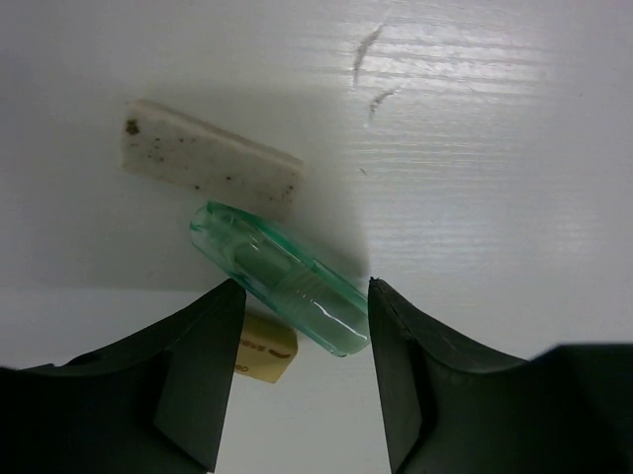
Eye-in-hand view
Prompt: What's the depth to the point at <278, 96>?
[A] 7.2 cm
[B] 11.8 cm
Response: [B] 11.8 cm

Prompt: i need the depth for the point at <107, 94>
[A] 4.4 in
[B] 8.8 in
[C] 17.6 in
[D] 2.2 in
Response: [A] 4.4 in

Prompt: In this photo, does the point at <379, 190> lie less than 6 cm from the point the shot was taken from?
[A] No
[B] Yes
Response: [A] No

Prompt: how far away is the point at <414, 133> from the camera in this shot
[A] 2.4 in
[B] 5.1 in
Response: [B] 5.1 in

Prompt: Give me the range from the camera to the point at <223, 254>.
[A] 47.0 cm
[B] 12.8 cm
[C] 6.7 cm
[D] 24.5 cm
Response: [B] 12.8 cm

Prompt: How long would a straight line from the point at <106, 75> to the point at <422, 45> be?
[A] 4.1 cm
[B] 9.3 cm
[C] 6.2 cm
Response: [B] 9.3 cm

